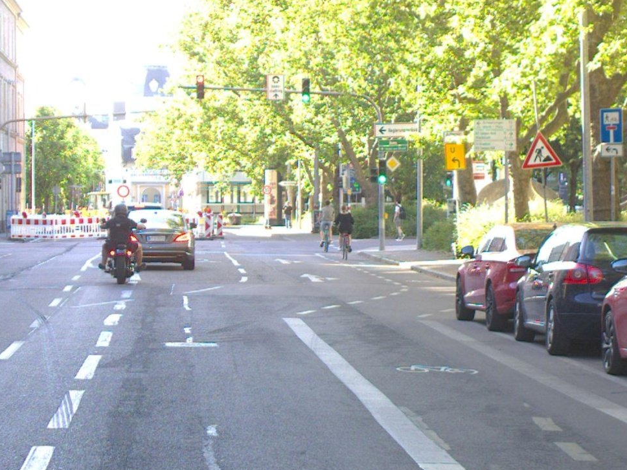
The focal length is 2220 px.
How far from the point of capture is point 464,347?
1006 inches

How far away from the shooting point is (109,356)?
75.4ft

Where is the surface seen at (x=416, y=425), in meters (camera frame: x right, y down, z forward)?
(0.75, 1.37, 16.21)

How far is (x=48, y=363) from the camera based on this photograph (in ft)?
72.0

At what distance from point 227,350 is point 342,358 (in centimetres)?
162

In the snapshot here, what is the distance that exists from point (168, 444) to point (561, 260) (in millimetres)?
12020

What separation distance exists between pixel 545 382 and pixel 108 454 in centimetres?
759

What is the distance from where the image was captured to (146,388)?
19.0 m

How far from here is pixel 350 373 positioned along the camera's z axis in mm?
20865

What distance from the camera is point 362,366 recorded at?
2186 cm

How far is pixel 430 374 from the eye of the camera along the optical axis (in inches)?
844

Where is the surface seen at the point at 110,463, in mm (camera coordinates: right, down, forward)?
(-1244, 1388, 13542)

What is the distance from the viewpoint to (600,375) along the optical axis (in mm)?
21451

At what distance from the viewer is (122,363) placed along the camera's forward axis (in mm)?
21882

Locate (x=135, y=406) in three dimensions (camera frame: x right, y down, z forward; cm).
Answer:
(-140, 134, 1739)
